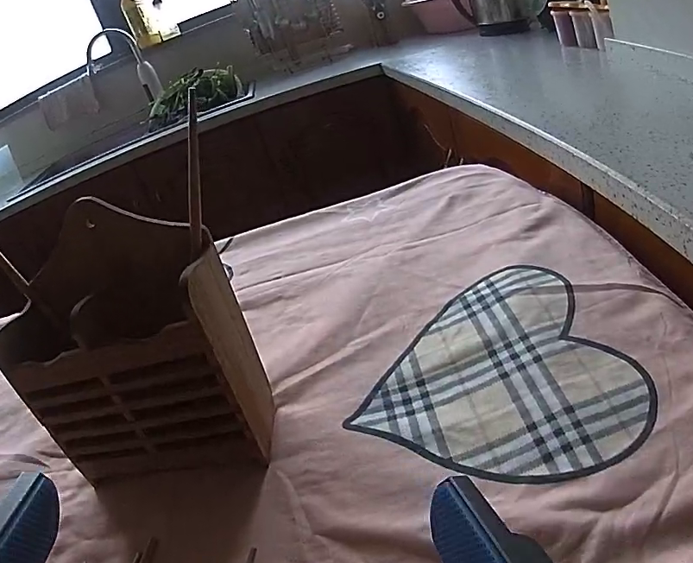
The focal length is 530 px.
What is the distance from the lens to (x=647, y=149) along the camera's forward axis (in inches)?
18.10

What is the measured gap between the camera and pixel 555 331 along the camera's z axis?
350mm

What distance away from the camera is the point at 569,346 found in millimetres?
334

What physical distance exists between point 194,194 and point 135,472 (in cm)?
19.6

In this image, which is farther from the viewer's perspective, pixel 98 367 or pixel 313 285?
pixel 313 285

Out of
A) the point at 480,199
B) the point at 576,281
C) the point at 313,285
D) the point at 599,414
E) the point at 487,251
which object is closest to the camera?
the point at 599,414

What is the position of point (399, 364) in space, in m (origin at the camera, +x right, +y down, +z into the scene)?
(0.038, 0.058, 0.376)

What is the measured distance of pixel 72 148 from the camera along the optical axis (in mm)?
1765

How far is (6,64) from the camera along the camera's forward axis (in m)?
1.756

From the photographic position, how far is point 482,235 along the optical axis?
497mm

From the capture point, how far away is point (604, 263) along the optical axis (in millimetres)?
401

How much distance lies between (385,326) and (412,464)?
0.474ft

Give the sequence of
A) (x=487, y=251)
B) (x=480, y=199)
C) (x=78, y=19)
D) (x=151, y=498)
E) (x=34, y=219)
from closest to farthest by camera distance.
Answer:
(x=151, y=498), (x=487, y=251), (x=480, y=199), (x=34, y=219), (x=78, y=19)

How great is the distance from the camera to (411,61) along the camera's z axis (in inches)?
46.79

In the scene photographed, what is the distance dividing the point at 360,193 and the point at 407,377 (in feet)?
3.703

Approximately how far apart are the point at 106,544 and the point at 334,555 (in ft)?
0.503

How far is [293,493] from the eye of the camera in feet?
0.983

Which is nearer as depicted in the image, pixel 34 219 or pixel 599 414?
pixel 599 414

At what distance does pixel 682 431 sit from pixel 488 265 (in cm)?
22.8

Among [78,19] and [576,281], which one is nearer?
[576,281]

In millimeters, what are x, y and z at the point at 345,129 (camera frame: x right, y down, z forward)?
(8, -400, 1366)

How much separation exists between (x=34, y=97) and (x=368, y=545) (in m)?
2.205

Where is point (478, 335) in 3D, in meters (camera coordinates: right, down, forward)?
(0.096, 0.037, 0.376)
